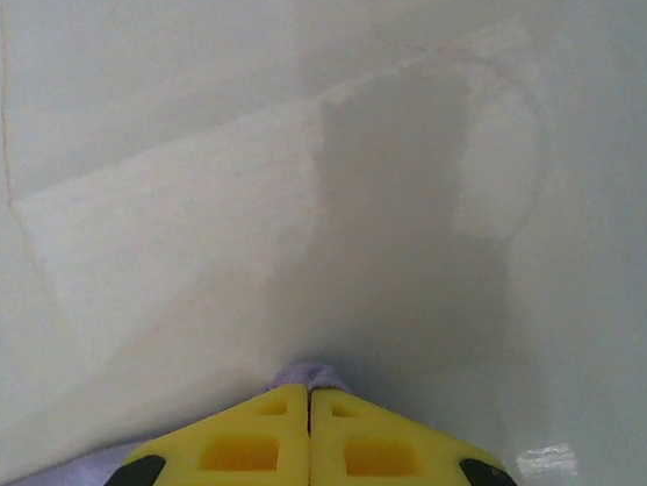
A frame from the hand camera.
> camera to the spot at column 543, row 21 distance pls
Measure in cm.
8.2 cm.
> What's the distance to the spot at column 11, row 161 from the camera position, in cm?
10.0 cm.
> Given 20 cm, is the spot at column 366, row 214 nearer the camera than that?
Yes.
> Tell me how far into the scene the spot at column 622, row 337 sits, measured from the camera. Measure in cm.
9.3 cm.
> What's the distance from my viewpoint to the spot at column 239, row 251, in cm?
9.9 cm.
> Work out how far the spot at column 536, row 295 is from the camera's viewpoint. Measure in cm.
9.3 cm.
